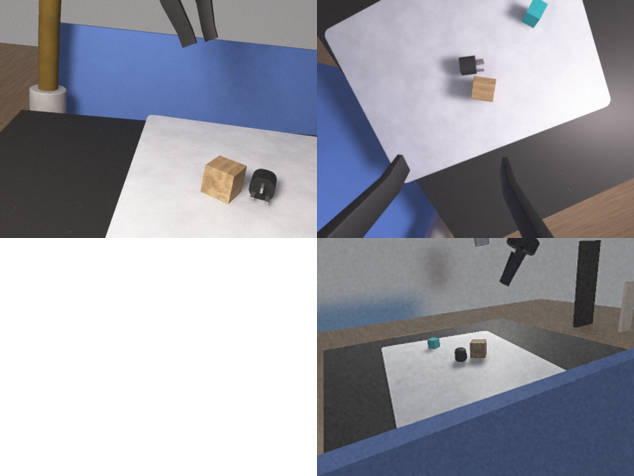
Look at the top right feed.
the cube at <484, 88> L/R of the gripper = right
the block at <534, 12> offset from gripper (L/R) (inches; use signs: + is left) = -5.3
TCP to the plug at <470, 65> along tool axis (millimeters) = 223
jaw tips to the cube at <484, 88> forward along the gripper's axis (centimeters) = 18.9
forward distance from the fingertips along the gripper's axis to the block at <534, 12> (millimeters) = 274
